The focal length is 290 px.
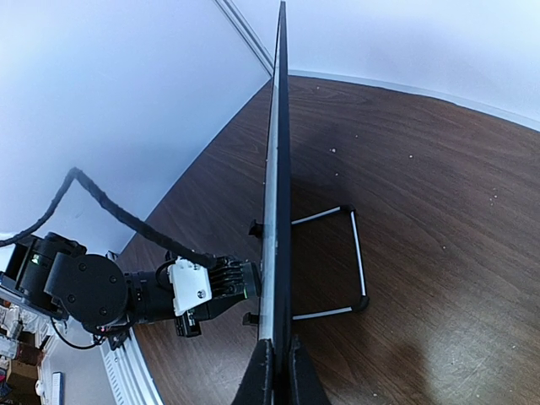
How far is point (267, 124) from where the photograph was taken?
2.093 ft

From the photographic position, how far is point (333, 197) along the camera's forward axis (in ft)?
1.42

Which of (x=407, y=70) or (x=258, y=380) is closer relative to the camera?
(x=258, y=380)

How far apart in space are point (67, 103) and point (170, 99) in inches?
10.52

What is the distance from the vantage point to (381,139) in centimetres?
44.1

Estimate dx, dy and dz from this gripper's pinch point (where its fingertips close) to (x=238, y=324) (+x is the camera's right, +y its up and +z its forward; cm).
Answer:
(-5.5, -13.0, 30.6)

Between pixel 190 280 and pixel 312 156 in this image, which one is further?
pixel 312 156

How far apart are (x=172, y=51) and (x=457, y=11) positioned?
62.5 centimetres

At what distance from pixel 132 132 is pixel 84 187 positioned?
18.6 centimetres

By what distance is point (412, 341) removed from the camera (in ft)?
0.88

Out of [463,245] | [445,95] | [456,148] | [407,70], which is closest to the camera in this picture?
[463,245]

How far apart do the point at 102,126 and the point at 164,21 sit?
0.984 feet

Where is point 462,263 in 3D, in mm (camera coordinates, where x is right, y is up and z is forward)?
(221, -74, 280)

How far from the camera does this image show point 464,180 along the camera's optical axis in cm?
32.8

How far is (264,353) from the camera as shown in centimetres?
7.9

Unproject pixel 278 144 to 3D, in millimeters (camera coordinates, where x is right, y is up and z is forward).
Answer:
(2, 26, 131)

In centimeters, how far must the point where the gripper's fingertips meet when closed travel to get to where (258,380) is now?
2.8

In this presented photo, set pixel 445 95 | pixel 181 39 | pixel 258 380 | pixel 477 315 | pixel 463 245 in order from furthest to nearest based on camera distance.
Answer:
pixel 181 39, pixel 445 95, pixel 463 245, pixel 477 315, pixel 258 380

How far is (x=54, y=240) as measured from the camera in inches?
9.30

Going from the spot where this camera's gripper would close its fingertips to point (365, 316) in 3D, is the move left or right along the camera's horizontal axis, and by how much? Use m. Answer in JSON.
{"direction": "right", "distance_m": 0.108}

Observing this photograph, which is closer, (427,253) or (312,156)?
(427,253)

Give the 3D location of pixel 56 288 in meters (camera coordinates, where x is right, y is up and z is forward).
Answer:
(-0.165, -0.067, 0.167)

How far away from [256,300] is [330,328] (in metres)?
0.12

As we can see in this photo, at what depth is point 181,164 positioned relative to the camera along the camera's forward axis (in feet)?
2.50

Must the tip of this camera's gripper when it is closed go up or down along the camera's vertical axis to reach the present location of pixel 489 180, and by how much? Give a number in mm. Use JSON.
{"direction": "up", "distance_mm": 82}

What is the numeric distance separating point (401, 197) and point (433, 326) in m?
0.18

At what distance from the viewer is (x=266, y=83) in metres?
0.76
